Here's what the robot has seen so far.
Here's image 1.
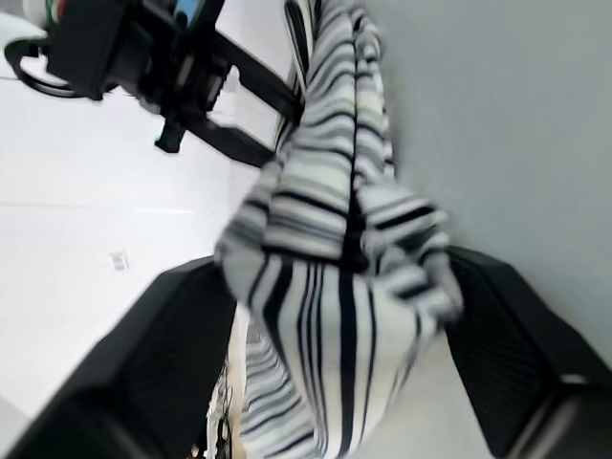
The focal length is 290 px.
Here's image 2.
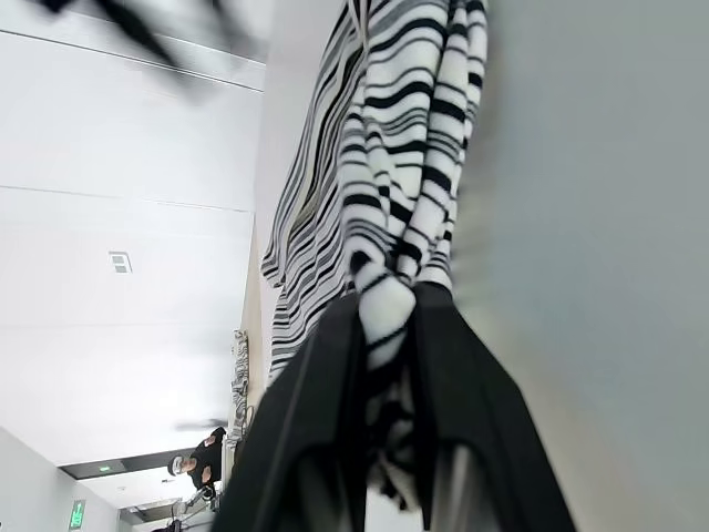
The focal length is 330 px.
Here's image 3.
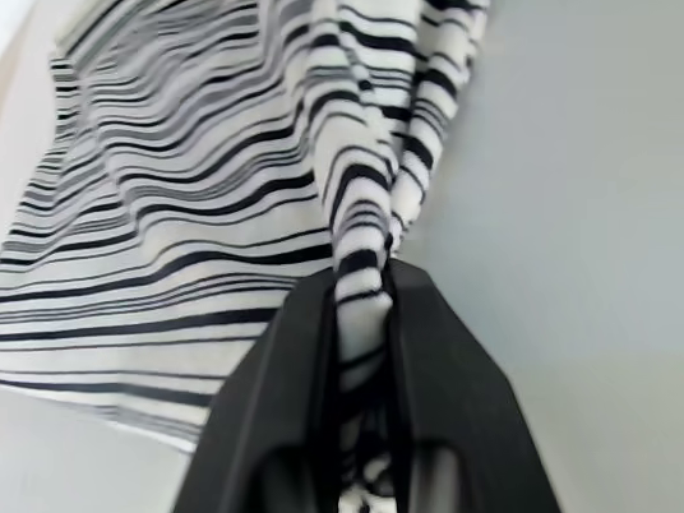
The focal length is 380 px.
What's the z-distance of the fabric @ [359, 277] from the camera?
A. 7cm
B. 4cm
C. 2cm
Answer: A
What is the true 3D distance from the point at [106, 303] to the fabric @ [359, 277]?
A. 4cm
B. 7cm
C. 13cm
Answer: C
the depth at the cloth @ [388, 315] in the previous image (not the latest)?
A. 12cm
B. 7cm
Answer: B
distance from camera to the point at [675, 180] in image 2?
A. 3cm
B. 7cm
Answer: B
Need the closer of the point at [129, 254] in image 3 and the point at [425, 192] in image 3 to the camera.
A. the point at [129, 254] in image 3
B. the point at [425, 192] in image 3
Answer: B
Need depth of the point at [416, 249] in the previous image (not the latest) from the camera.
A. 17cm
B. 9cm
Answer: B
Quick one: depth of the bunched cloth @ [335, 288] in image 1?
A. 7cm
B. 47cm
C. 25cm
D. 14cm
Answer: A
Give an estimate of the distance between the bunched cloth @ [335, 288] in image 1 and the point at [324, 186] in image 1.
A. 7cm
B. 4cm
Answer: B
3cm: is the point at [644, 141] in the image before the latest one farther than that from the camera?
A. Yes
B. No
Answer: A
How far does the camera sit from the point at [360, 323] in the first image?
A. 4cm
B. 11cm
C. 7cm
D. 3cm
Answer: C
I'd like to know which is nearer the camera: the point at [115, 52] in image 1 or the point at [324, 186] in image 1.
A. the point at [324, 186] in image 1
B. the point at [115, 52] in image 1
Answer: A
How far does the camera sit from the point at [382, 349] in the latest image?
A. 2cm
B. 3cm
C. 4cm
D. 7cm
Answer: D
